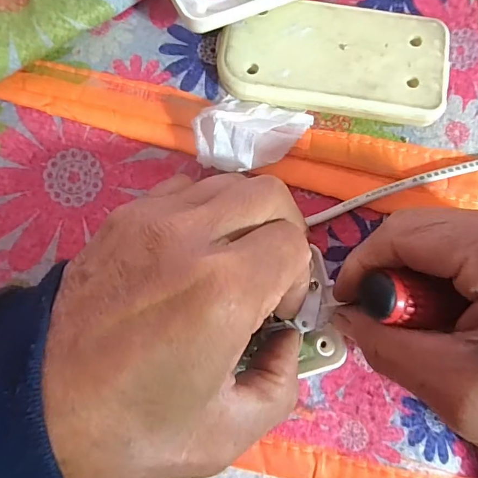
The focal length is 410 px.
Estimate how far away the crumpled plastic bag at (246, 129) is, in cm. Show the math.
Opposite edges: (193, 120), (296, 143)
Real size ≈ 5.0 cm
Apparent size = √((296 − 193)² + (143 − 120)²) = 106 px
Distance = focal length × real size ÷ apparent size = 410 × 5.0 ÷ 106 = 19.3 cm
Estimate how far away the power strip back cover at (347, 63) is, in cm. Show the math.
Opposite edges: (216, 42), (449, 76)
Real size ≈ 12.1 cm
Apparent size = √((449 − 216)² + (76 − 42)²) = 235 px
Distance = focal length × real size ÷ apparent size = 410 × 12.1 ÷ 235 = 21.1 cm
